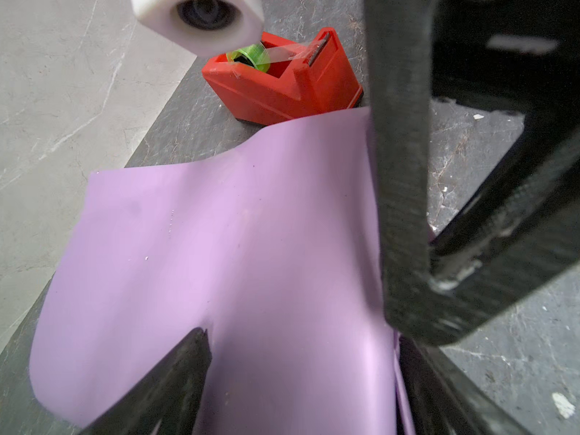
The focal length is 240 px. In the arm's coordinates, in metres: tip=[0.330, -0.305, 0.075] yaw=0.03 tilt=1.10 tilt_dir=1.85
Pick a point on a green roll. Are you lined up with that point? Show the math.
Green roll: at (253, 55)
Spot straight below the gripper: (302, 347)
Error right in the image ≈ -0.041 m
Error up in the image ≈ 0.219 m
Image right, in the arm's axes = (cos(yaw), sin(yaw)) = (cos(0.03), sin(0.03)) = (1.000, 0.030)
Image up, in the arm's axes = (-sin(yaw), cos(yaw)) = (-0.030, 1.000)
Move = error right × image right + error up × image up = -0.041 × (1.000, 0.030) + 0.219 × (-0.030, 1.000) = (-0.048, 0.218) m
Goal = tip + move = (0.330, -0.305) + (-0.048, 0.218) = (0.282, -0.087) m
Length of the move = √((-0.048)² + 0.218²) = 0.223 m
Lined up (within 0.02 m)? 0.223 ≥ 0.02, so no
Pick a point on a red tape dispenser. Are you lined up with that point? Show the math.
Red tape dispenser: at (280, 80)
Spot straight below the gripper: (302, 347)
Error right in the image ≈ -0.021 m
Error up in the image ≈ 0.191 m
Image right, in the arm's axes = (cos(yaw), sin(yaw)) = (cos(0.03), sin(0.03)) = (1.000, 0.030)
Image up, in the arm's axes = (-sin(yaw), cos(yaw)) = (-0.030, 1.000)
Move = error right × image right + error up × image up = -0.021 × (1.000, 0.030) + 0.191 × (-0.030, 1.000) = (-0.027, 0.190) m
Goal = tip + move = (0.330, -0.305) + (-0.027, 0.190) = (0.303, -0.115) m
Length of the move = √((-0.027)² + 0.190²) = 0.192 m
Lined up (within 0.02 m)? 0.192 ≥ 0.02, so no
